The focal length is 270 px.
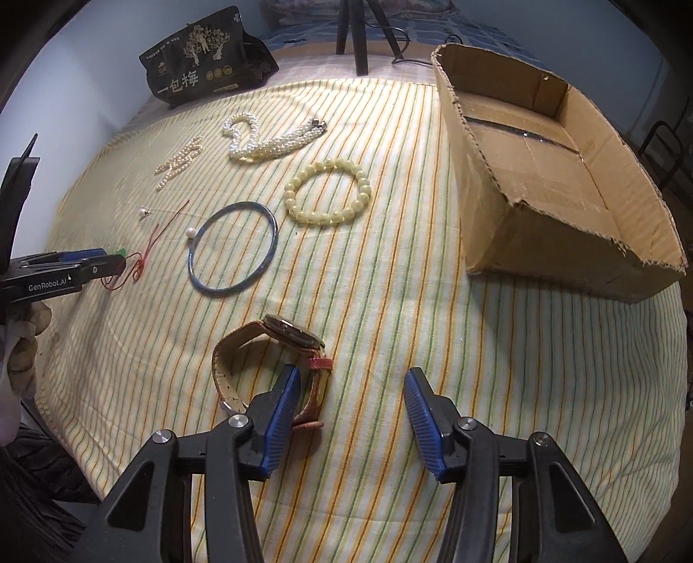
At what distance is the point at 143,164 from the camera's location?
9.34 inches

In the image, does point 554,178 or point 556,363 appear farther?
point 554,178

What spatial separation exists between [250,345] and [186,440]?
7.6cm

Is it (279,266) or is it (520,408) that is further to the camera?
(279,266)

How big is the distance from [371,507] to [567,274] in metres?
0.155

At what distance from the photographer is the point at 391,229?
0.154 meters

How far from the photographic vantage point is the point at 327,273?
0.148 m

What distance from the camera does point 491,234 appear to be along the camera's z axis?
98 millimetres

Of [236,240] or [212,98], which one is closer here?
[236,240]

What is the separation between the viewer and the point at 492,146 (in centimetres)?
17.1

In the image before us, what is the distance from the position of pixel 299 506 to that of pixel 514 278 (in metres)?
0.172

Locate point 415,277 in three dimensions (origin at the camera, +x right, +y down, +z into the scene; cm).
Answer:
(3.6, -1.3, 14.2)

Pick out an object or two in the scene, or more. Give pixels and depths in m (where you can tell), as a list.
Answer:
- striped cloth (390,303): 0.138 m
- blue bangle (232,249)
- yellow bead bracelet (328,192)
- black snack bag (204,61)
- open cardboard box (558,173): 0.156 m
- brown-strapped watch (277,359)

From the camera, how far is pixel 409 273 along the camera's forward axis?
0.469 feet

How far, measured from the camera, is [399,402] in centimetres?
12.0

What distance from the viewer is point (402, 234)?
0.499 ft

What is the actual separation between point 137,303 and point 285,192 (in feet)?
0.466

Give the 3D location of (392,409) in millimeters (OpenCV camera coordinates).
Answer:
(21, 51, 119)
